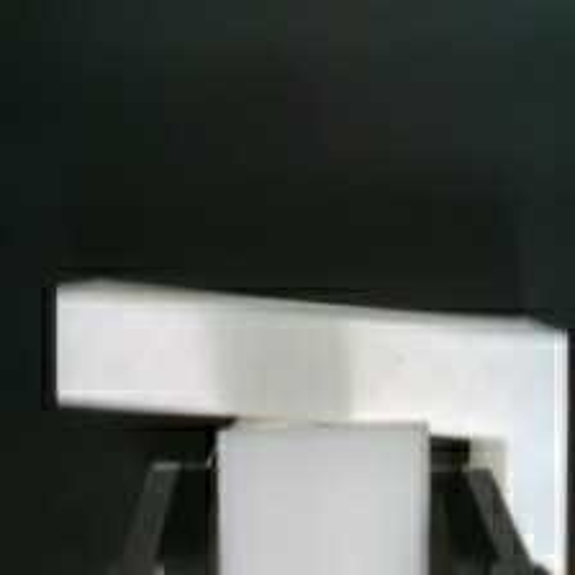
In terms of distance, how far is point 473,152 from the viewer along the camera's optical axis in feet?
0.528

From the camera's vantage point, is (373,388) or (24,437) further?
(24,437)

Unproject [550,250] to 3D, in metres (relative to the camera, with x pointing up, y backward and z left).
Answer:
(0.007, -0.161, -0.102)

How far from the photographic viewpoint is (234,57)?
16.4 centimetres

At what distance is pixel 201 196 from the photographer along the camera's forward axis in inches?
6.52

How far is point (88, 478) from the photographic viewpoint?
171 millimetres

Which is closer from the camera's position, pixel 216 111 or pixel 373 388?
pixel 373 388

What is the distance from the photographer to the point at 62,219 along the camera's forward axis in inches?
6.62

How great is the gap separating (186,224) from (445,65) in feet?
0.360

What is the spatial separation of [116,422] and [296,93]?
0.349 feet

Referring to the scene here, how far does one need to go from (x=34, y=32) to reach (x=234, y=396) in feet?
0.395

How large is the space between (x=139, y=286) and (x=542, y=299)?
0.533ft

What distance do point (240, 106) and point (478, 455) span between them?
0.119 meters

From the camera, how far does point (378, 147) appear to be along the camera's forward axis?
162 mm

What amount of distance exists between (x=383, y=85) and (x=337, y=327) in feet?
0.204

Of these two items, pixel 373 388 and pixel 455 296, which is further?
pixel 455 296

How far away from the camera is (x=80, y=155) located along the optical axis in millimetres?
167

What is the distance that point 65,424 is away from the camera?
0.559 feet

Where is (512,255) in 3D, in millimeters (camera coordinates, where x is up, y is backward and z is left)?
(6, -162, -87)

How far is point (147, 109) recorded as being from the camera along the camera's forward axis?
165 mm

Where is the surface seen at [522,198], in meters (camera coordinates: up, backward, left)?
(0.019, -0.161, -0.091)
